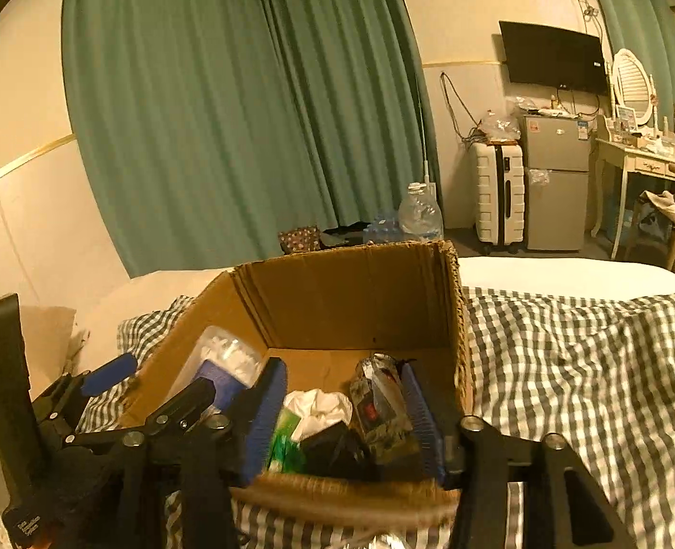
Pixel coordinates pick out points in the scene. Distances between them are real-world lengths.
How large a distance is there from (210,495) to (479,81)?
6.682 feet

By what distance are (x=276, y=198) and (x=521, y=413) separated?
5.771ft

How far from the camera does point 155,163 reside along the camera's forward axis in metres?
0.934

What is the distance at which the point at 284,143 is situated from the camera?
180.8 cm

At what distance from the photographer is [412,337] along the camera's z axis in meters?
0.328

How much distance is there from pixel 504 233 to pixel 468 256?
0.849ft

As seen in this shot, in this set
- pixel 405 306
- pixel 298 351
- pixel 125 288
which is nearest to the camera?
pixel 405 306

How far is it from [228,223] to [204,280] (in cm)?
73.4

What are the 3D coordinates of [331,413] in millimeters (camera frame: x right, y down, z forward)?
(-7, 145, 287)

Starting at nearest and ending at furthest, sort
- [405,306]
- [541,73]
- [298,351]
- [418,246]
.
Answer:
[418,246], [405,306], [298,351], [541,73]

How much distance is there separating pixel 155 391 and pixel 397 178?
2.008 meters

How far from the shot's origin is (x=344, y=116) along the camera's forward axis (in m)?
1.853

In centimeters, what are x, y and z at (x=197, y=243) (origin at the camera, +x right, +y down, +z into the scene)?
(-60.2, -13.8, 116.9)

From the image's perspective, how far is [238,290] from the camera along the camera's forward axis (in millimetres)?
359

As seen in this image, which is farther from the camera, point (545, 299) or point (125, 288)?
point (125, 288)

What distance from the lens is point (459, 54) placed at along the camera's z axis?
52.80 inches

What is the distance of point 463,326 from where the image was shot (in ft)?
0.552

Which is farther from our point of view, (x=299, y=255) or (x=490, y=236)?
(x=490, y=236)

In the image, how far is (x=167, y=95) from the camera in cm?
92.8

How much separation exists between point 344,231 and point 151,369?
6.603ft

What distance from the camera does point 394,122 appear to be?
176.5 cm

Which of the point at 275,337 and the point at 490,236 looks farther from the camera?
the point at 490,236

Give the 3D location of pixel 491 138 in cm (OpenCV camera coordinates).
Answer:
(80.0, -72.9, 128.6)
